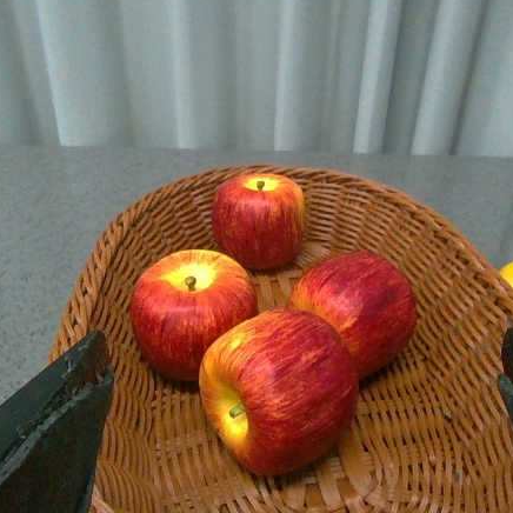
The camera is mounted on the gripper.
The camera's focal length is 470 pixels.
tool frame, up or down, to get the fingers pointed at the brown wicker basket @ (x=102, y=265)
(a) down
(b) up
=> a
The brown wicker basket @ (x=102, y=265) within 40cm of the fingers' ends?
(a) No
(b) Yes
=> b
